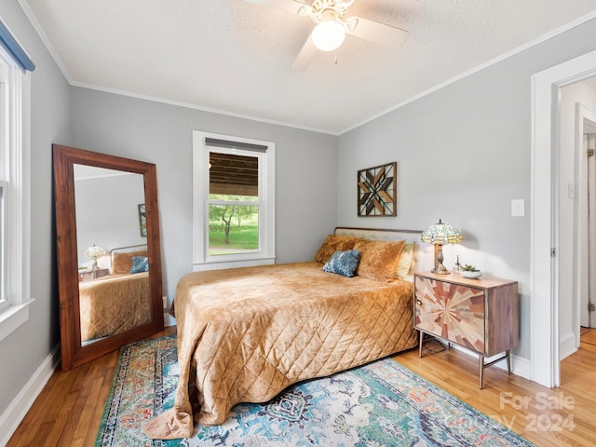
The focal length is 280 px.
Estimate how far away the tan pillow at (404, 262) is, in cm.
278.5
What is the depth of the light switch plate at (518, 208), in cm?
209.4
